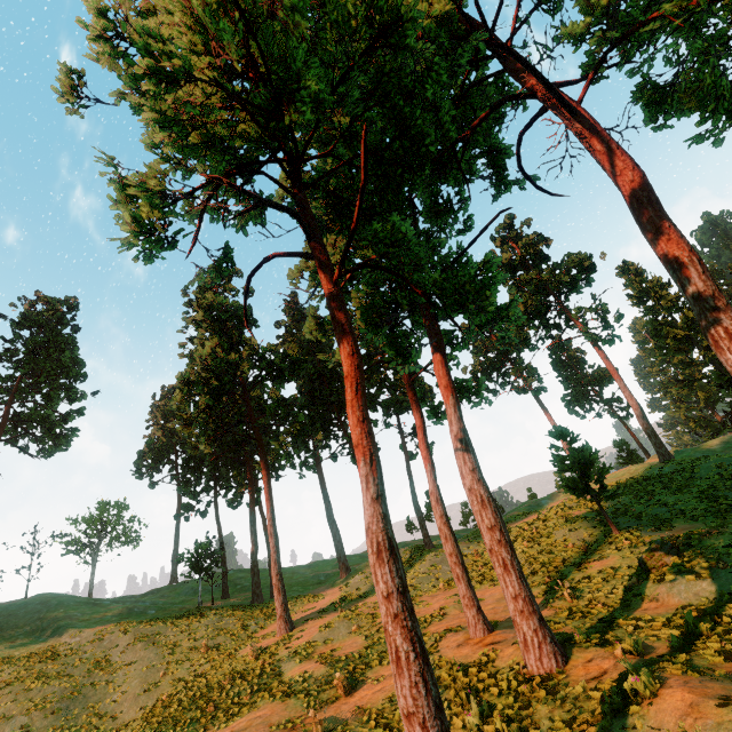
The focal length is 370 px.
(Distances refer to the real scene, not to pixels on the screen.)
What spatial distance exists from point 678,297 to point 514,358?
20.7 meters

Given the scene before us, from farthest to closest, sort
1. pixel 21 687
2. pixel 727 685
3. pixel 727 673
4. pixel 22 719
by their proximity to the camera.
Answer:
pixel 21 687 > pixel 22 719 > pixel 727 673 > pixel 727 685

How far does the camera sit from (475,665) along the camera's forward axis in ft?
36.8

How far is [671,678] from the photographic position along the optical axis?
6980 millimetres

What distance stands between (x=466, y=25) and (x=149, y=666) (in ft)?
120

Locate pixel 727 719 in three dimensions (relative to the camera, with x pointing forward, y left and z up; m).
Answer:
(5.52, -5.46, -5.33)

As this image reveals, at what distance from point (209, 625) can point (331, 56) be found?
33916 mm

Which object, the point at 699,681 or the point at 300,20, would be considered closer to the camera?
the point at 300,20

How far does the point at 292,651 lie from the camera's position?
18703mm

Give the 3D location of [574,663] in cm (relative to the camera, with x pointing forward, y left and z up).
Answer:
(923, -527, -752)

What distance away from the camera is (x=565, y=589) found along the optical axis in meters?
15.6

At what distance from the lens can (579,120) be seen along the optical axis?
980 centimetres

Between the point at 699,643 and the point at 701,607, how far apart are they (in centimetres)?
295

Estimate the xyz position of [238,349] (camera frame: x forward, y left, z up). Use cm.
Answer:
(2956, 1030, 134)

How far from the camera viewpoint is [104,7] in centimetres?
521

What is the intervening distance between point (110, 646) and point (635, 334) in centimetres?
8838

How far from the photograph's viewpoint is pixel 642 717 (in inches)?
255

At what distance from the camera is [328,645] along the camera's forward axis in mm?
18766

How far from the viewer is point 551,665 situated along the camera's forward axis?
9281mm

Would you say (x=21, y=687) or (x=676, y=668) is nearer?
(x=676, y=668)

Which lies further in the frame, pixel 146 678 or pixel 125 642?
pixel 125 642

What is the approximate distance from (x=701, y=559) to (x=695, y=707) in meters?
8.98

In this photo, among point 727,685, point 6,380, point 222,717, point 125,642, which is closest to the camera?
point 727,685
